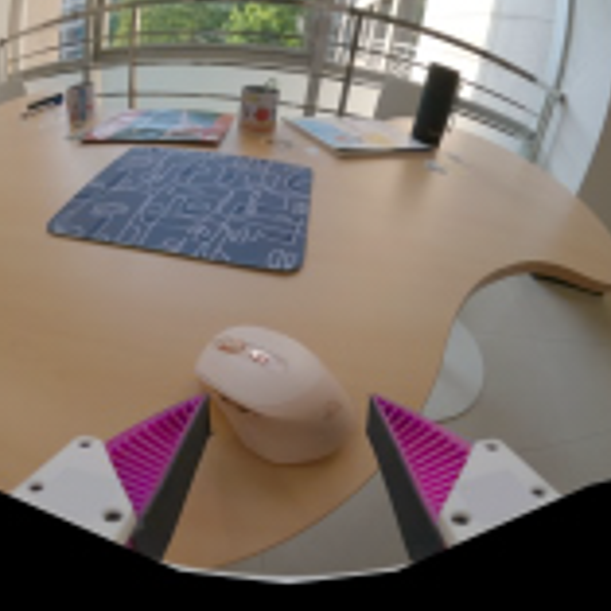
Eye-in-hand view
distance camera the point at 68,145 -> Approximately 46 centimeters.
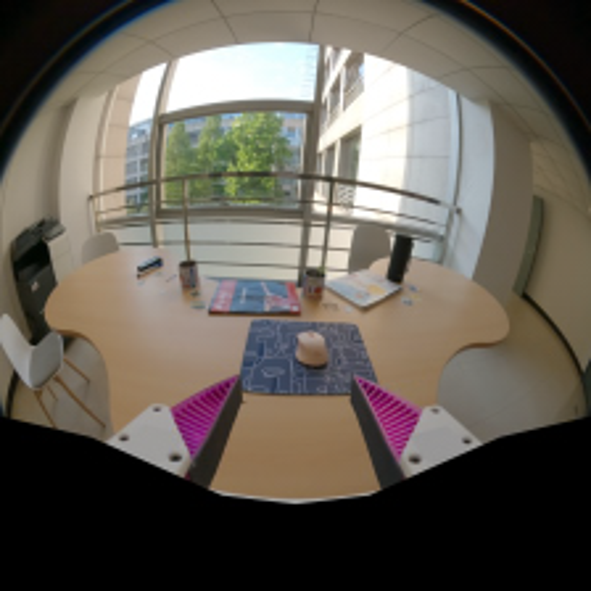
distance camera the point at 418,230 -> Approximately 212 centimeters.
